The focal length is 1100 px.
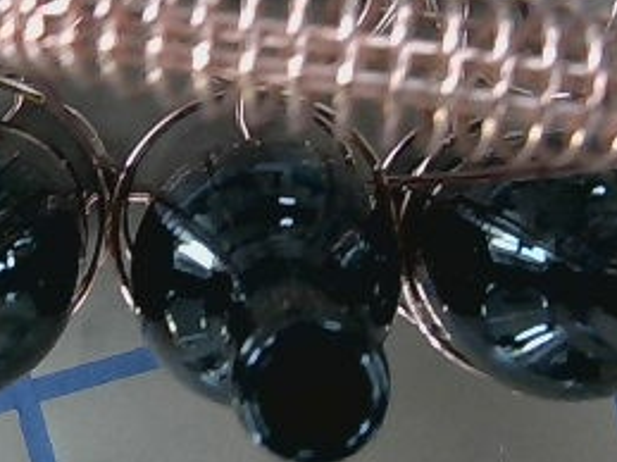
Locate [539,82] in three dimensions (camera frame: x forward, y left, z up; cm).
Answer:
(12.3, -2.5, 1.6)

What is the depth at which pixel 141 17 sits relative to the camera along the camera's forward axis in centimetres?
11.7

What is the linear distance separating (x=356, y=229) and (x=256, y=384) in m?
0.087

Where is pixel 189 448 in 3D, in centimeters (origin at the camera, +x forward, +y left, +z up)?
(44.9, 4.9, -8.9)

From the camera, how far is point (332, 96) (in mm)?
126

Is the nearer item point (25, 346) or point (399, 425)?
point (25, 346)

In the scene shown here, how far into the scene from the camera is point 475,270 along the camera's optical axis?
0.947 feet

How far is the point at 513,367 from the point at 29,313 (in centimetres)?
12.3

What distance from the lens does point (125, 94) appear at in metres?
0.431

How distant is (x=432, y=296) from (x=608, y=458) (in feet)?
0.643

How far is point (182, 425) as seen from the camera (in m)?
0.448

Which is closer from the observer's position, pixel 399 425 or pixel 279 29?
pixel 279 29

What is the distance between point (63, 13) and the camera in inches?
4.68

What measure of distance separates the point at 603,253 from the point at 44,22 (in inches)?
6.26

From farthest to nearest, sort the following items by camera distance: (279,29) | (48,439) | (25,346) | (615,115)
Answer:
(48,439) → (25,346) → (615,115) → (279,29)

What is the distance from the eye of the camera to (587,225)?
0.266m

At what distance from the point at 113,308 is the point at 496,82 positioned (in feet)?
1.110

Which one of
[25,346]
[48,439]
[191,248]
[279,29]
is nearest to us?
[279,29]

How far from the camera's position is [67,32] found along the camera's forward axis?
0.390ft

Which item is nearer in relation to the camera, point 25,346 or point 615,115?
point 615,115

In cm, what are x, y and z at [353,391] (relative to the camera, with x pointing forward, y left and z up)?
(18.3, -0.7, -2.6)

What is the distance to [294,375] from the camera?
0.595 ft

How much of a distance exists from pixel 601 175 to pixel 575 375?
0.050 metres
